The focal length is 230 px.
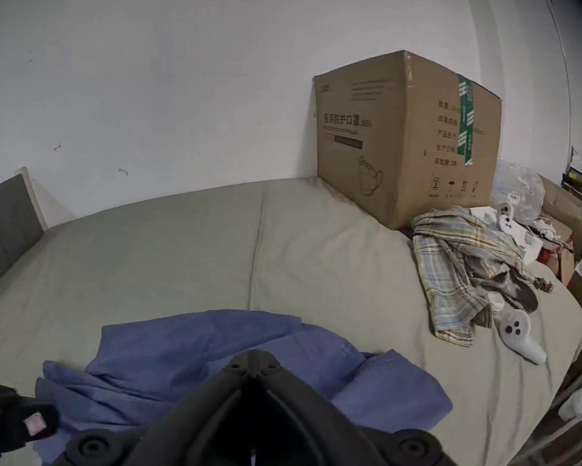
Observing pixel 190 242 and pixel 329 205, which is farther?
pixel 329 205

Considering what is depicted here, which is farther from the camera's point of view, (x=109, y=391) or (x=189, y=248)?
(x=189, y=248)

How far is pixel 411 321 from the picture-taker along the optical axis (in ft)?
1.140

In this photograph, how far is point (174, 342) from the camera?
273 millimetres

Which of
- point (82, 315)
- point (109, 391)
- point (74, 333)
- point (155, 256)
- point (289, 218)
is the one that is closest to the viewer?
point (109, 391)

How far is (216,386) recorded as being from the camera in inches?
2.74

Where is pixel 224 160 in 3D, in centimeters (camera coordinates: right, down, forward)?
(-29.0, -33.4, 99.2)

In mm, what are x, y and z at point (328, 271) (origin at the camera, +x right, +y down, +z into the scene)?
(77, 77, 468)

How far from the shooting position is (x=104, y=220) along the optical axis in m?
0.757

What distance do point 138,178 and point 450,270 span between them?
3.885ft

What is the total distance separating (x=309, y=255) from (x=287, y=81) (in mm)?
836

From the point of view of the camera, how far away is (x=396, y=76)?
1.589 ft

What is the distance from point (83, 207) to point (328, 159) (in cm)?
120.8

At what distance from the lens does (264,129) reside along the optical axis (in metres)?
0.990

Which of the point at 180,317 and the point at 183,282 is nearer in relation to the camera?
the point at 180,317

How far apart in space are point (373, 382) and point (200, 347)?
0.746 ft

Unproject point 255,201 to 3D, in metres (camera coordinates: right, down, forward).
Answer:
(-0.126, -0.117, 0.832)

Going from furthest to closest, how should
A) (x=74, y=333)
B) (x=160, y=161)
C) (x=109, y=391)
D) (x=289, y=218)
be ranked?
1. (x=160, y=161)
2. (x=289, y=218)
3. (x=74, y=333)
4. (x=109, y=391)

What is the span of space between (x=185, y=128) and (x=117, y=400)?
3.267ft

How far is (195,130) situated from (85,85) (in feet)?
1.943

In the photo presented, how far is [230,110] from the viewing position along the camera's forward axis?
905 mm

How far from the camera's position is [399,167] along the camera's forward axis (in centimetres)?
58.0

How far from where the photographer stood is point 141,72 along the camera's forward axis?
0.693 meters
